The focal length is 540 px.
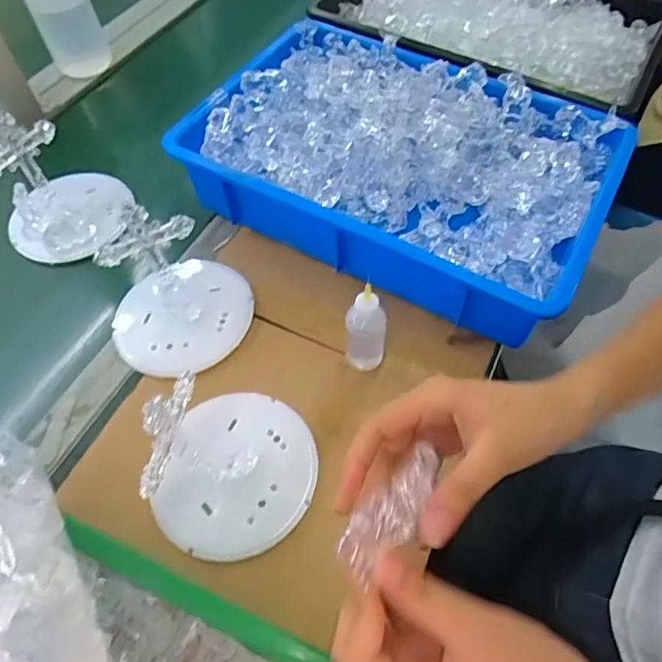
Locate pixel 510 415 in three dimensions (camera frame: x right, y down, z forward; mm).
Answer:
(92, 43, 276)

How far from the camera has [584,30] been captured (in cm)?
60.7

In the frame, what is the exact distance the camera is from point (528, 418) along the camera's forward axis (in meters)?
0.279

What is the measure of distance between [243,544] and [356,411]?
0.451 ft

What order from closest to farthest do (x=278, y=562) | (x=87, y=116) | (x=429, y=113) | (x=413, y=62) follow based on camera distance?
(x=278, y=562) < (x=429, y=113) < (x=413, y=62) < (x=87, y=116)

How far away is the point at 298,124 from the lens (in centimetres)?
60.2

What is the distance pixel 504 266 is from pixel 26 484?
400 millimetres

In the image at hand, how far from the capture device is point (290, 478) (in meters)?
0.448

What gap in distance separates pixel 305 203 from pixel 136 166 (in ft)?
1.886

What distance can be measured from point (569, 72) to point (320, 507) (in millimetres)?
540

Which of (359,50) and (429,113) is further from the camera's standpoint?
(359,50)

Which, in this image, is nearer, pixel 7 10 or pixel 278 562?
pixel 278 562

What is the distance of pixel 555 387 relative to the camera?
1.011ft

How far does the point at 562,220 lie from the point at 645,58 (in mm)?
291

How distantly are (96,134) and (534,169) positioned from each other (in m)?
0.687

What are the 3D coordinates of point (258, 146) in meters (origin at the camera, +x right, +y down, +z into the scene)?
(-0.072, -0.188, 0.548)

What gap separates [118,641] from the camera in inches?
15.43

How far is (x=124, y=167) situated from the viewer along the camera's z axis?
37.10 inches

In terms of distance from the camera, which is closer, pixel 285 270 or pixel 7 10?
pixel 285 270

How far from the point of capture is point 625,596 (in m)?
0.435

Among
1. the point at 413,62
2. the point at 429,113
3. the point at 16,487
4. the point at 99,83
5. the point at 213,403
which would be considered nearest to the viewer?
the point at 16,487

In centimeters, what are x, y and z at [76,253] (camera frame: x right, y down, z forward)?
(-27.1, -8.4, 59.8)

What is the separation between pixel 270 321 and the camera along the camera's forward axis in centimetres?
52.9
